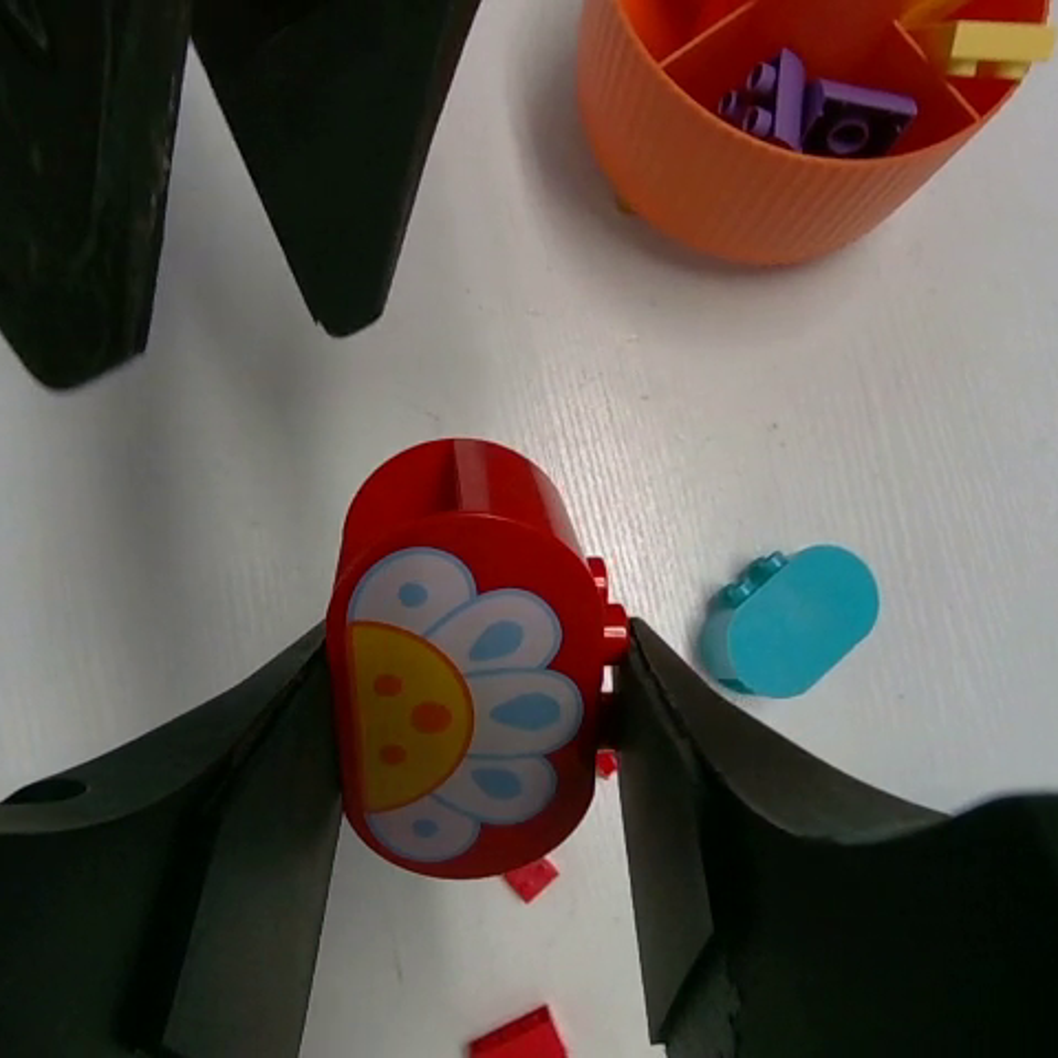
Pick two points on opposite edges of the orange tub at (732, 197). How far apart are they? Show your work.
Physical size: about 13.1 cm
Edge pixels: (587, 132), (975, 132)
Size in pixels = 975 - 587 = 388 px
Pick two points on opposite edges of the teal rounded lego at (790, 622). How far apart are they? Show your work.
Physical size: about 4.5 cm
Edge pixels: (745, 573), (832, 667)
Size in pixels = sqrt((832 - 745)^2 + (667 - 573)^2) = 128 px
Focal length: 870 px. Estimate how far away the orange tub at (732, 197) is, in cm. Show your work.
Depth = focal length * physical size / size in pixels = 870 * 13.1 / 388 = 29.4 cm
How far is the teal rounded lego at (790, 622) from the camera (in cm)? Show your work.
Depth = focal length * physical size / size in pixels = 870 * 4.5 / 128 = 30.6 cm
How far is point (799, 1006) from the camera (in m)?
0.060
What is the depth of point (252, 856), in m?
0.087
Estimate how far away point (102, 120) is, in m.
0.091
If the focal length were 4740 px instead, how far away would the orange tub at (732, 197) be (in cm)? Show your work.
Depth = focal length * physical size / size in pixels = 4740 * 13.1 / 388 = 160.0 cm
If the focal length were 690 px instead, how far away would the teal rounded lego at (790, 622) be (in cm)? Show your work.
Depth = focal length * physical size / size in pixels = 690 * 4.5 / 128 = 24.3 cm
